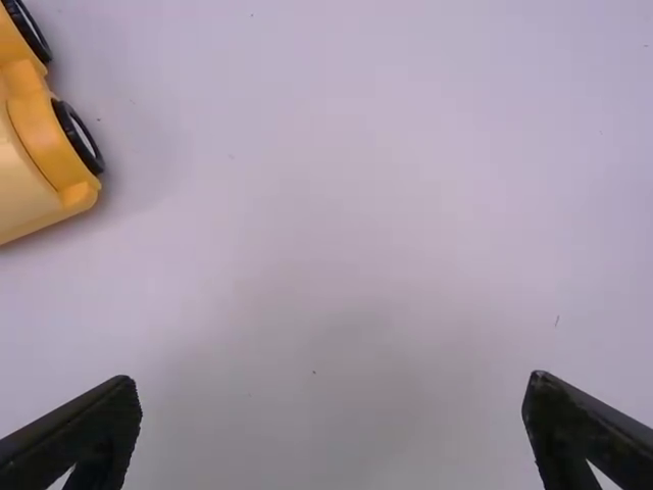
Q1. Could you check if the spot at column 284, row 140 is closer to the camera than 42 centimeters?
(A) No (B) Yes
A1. (B) Yes

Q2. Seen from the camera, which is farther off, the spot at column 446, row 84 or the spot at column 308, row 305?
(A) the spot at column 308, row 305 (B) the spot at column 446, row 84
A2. (B) the spot at column 446, row 84

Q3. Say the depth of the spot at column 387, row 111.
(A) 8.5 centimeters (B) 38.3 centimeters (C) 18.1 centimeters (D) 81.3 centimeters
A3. (C) 18.1 centimeters

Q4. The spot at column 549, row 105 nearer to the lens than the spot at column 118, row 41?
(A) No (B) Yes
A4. (A) No

